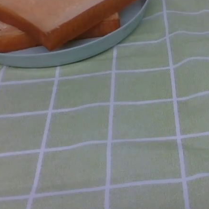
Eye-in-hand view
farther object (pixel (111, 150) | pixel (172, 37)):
pixel (172, 37)
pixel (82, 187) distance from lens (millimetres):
273
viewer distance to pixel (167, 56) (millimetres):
357
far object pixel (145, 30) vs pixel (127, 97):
pixel (145, 30)
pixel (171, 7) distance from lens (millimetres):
413
